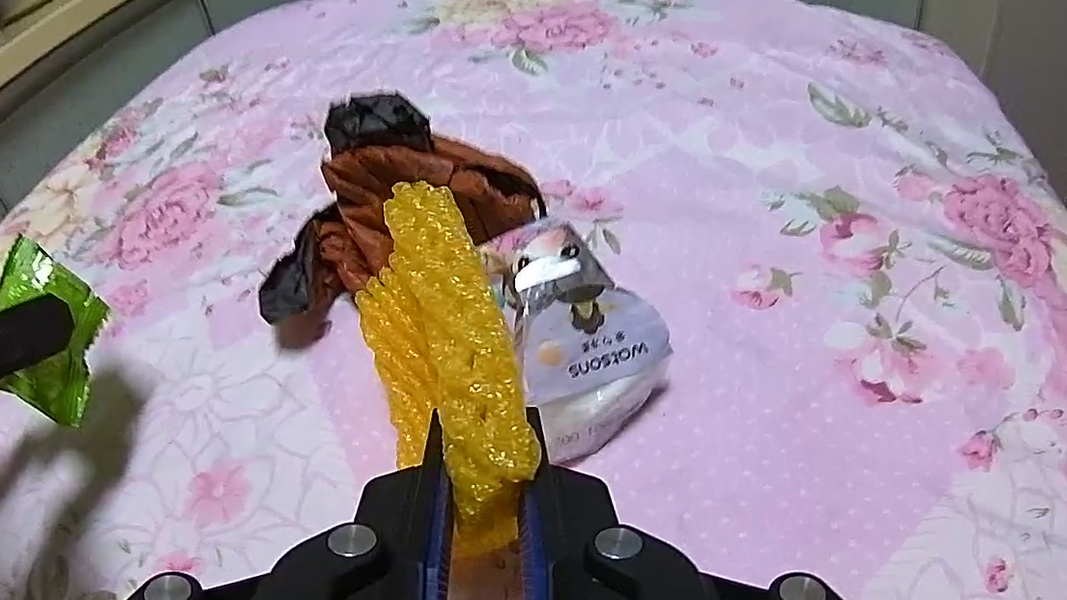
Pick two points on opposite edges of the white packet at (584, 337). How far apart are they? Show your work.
Actual size: about 6.5 cm
Opposite edges: (533, 224), (624, 426)
Apparent size = sqrt((624 - 533)^2 + (426 - 224)^2) = 222 px
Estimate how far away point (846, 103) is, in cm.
26.4
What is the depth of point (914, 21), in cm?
85.0
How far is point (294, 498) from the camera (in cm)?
15.9
